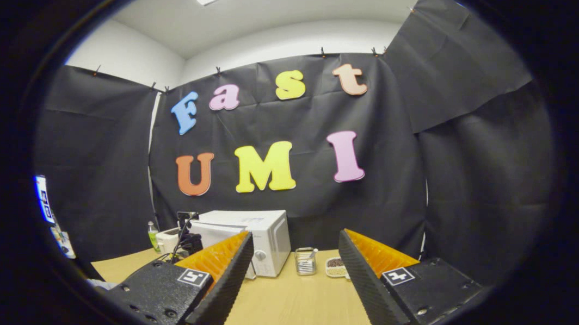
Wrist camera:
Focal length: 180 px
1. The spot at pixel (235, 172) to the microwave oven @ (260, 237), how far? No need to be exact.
The distance is about 51 cm.
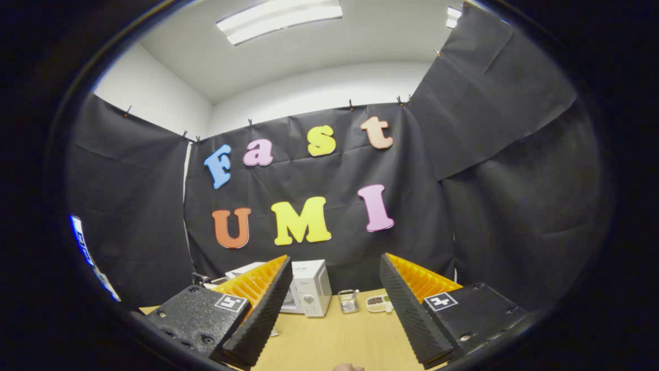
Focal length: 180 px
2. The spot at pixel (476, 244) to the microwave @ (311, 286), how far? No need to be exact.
The distance is about 81 cm.
